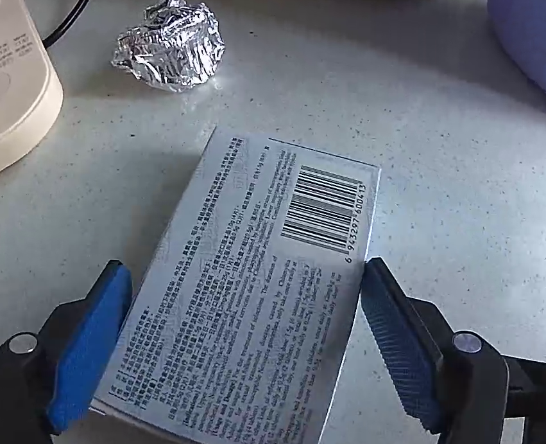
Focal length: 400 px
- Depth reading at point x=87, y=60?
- about 186 mm
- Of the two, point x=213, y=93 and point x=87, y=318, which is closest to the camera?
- point x=87, y=318
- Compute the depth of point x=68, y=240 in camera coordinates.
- about 139 mm
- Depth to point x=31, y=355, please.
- about 70 mm
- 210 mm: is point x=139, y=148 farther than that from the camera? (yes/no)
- no
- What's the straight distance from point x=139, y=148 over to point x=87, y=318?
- about 93 mm
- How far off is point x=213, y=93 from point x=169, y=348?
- about 122 mm
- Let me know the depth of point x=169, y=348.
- about 108 mm
